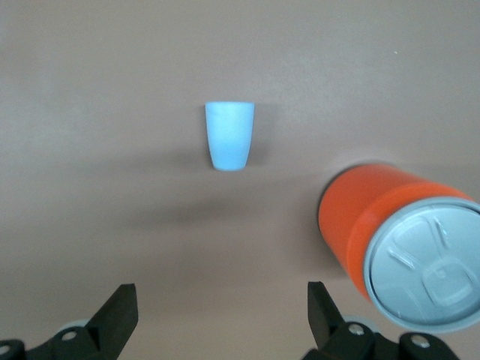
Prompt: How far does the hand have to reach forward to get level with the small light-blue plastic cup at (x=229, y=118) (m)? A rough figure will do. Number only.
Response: 0.29

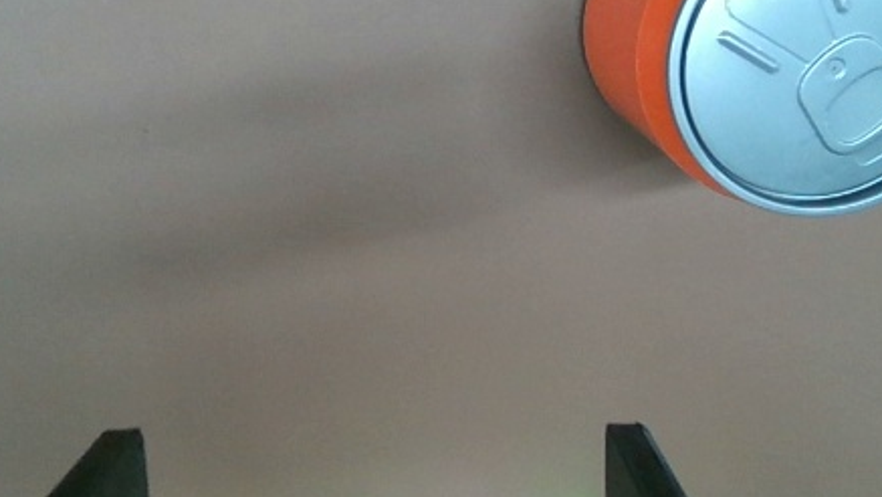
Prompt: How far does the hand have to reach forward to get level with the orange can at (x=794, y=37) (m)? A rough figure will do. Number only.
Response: 0.24

